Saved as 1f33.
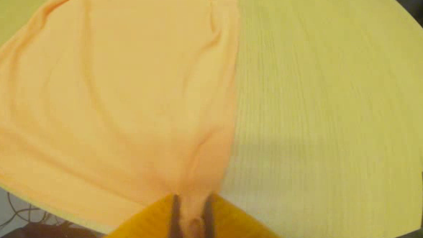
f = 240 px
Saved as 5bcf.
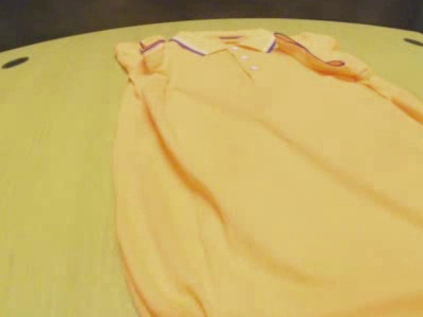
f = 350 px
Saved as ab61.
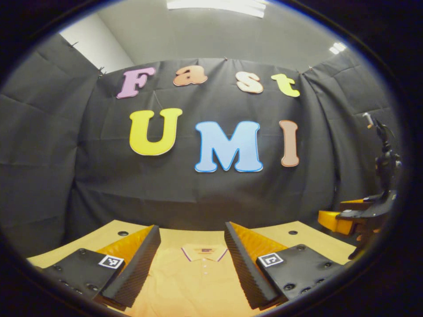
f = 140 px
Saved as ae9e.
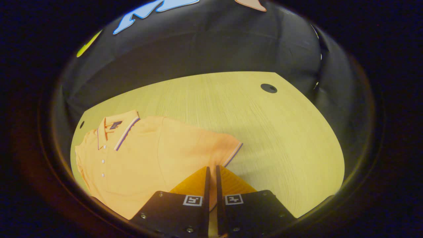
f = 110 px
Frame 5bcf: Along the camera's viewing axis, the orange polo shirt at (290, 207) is 224 mm out.
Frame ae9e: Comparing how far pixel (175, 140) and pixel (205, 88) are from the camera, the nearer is pixel (175, 140).
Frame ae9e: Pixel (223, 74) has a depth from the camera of 324 mm.
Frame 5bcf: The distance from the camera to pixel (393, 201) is 223 mm.
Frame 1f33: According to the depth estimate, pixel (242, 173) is 164 mm from the camera.
